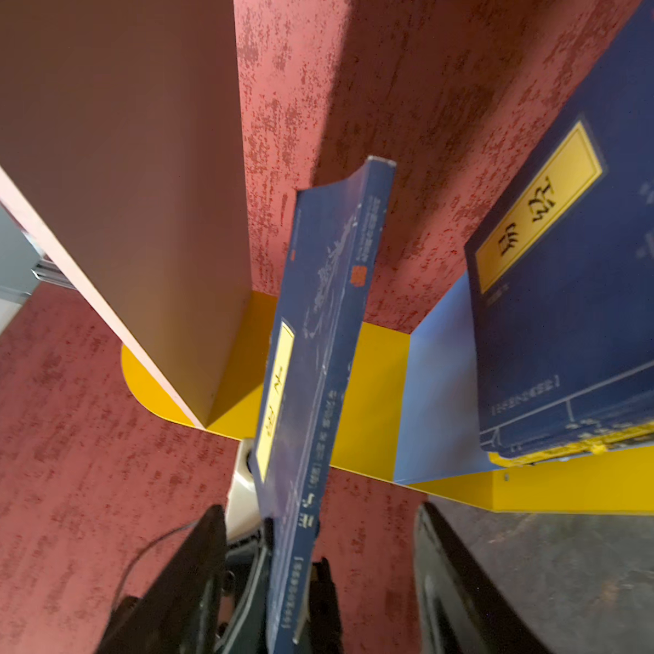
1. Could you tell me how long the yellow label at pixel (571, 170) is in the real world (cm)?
About 8.8 centimetres
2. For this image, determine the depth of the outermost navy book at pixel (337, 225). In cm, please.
About 14.0 centimetres
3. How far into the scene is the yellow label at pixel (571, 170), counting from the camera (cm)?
About 16.4 centimetres
